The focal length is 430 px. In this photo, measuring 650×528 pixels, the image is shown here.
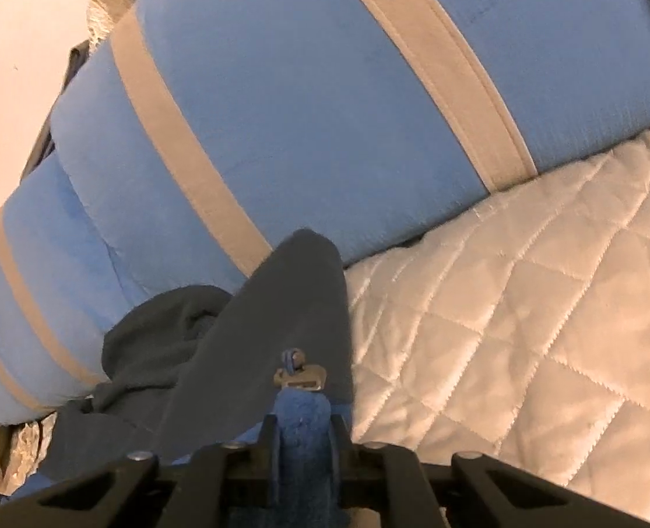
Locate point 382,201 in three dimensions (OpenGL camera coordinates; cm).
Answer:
(4.4, 4.9, -33.1)

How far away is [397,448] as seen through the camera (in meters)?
0.096

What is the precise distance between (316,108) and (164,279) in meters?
0.247

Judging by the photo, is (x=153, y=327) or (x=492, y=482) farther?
(x=153, y=327)

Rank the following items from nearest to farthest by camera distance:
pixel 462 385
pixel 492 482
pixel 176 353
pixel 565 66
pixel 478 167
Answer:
pixel 492 482
pixel 462 385
pixel 565 66
pixel 478 167
pixel 176 353

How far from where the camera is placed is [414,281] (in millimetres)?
286

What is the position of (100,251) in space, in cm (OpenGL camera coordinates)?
(-27.3, 2.2, -48.1)

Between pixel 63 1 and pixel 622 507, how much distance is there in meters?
0.949

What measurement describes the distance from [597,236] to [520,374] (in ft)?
0.306

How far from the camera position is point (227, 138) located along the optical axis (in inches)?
13.50

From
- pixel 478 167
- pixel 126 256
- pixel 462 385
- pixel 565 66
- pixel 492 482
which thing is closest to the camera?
pixel 492 482

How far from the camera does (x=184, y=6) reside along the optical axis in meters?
0.312

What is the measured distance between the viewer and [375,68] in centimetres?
28.4

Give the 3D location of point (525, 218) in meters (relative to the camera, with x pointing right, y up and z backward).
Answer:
(0.128, 0.032, -0.255)

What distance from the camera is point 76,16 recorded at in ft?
1.971

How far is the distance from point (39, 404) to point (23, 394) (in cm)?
3.8

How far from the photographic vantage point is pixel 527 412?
0.176m

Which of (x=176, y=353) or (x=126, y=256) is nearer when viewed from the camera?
(x=176, y=353)

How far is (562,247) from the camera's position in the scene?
219 mm

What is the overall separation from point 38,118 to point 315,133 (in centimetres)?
76.6

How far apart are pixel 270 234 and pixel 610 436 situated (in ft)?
0.982

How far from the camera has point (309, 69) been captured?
0.978ft

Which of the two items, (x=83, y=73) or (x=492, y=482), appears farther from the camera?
(x=83, y=73)
